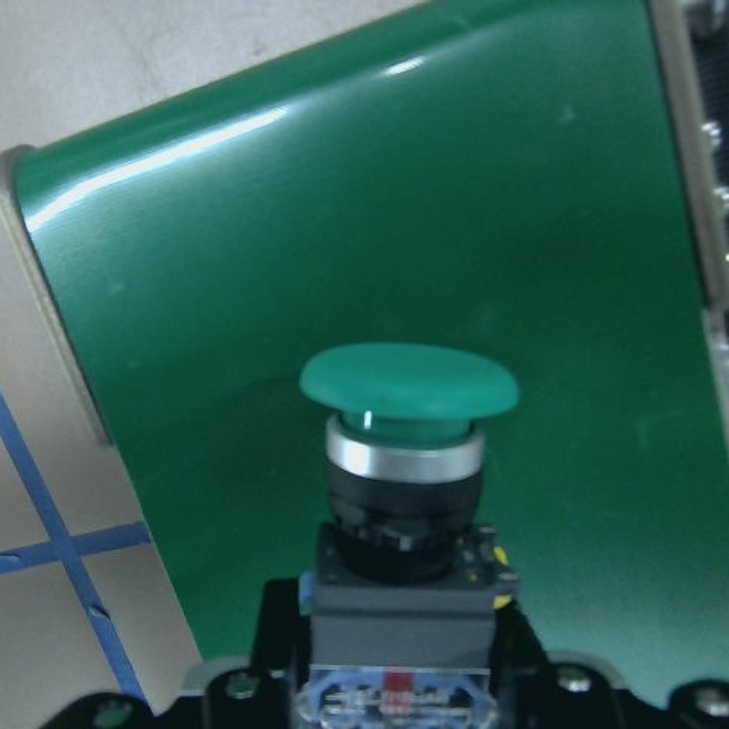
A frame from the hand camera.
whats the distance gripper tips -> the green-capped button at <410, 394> Around 61 millimeters, I'd say.
